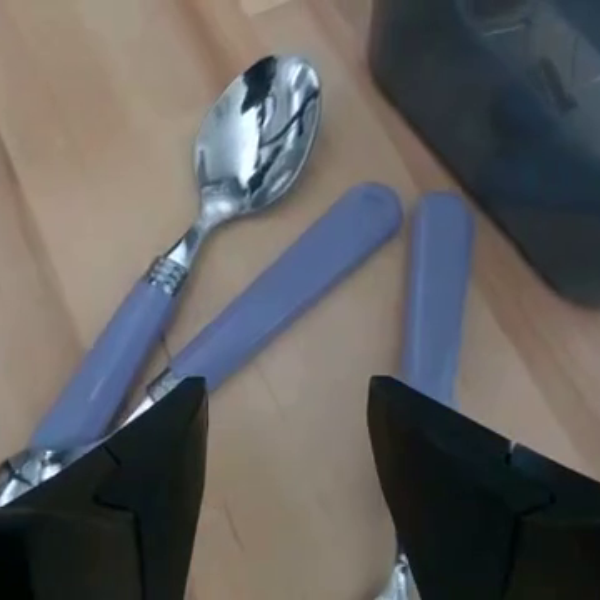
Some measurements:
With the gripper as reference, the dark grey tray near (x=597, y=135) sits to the right.
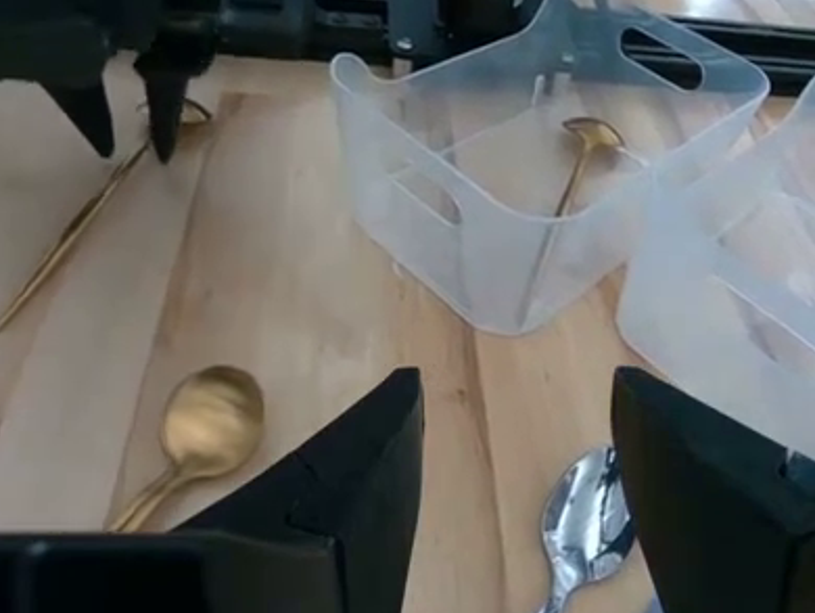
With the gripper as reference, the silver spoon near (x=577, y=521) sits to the right.
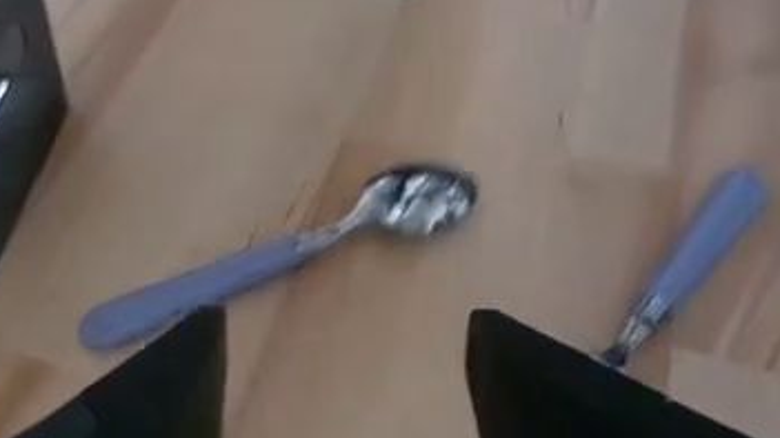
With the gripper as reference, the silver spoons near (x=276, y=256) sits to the left.
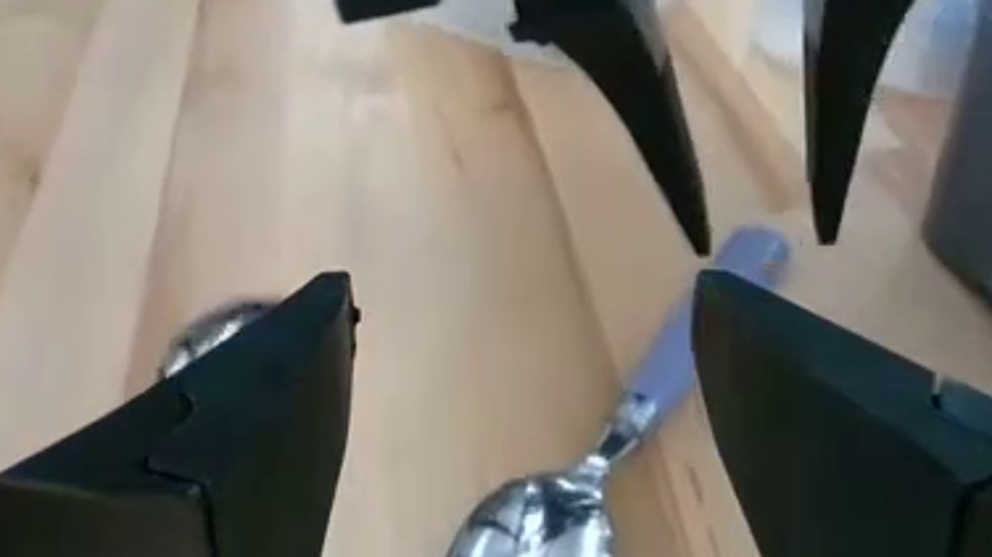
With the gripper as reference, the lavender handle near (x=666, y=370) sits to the right.
